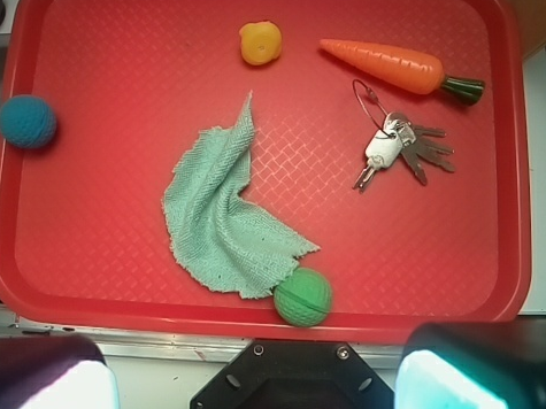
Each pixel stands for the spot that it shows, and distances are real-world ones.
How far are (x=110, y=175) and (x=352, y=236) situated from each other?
0.683 feet

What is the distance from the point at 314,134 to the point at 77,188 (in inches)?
8.09

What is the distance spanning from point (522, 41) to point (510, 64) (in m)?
0.03

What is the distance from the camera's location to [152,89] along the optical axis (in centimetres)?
32.5

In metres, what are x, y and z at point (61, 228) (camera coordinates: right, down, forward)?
(-0.177, 0.019, 0.303)

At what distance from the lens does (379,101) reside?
33.1 centimetres

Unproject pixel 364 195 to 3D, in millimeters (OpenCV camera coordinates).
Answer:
(76, -7, 321)

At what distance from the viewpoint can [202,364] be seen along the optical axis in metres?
0.30

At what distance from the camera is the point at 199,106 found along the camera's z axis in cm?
32.5

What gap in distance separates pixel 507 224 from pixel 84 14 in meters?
0.41

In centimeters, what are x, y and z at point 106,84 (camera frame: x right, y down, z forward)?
(-14.5, -10.6, 32.3)

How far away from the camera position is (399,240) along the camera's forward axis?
31.8cm

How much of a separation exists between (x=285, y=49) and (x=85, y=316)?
10.98 inches

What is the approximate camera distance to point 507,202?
1.042 feet

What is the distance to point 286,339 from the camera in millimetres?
286

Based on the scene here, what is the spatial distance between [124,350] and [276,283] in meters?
0.14

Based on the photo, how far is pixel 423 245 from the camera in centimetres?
31.9

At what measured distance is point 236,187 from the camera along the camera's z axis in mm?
303
